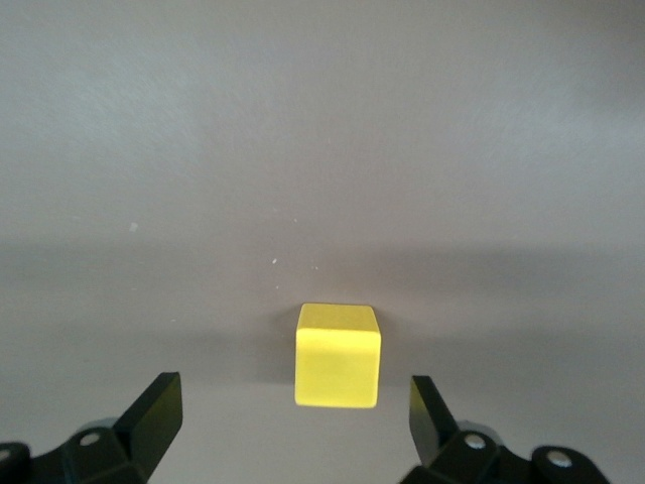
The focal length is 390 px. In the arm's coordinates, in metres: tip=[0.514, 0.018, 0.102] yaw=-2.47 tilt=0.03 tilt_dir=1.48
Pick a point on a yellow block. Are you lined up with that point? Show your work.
Yellow block: at (337, 335)
Spot straight below the gripper: (306, 334)
Error right in the picture: about 0.016 m
Error up in the picture: about 0.000 m
Picture right, in the arm's axes = (cos(yaw), sin(yaw)) = (cos(-2.47), sin(-2.47)) = (-0.783, -0.622)
Picture up, in the arm's axes = (-sin(yaw), cos(yaw)) = (0.622, -0.783)
Move = error right * picture right + error up * picture up = 0.016 * (-0.783, -0.622) + 0.000 * (0.622, -0.783) = (-0.013, -0.010) m
Target = tip + move = (0.514, 0.018) + (-0.013, -0.010) = (0.501, 0.008) m
Length of the move = sqrt((-0.013)^2 + (-0.010)^2) = 0.016 m
Lined up (within 0.02 m)? 0.016 < 0.02, so yes
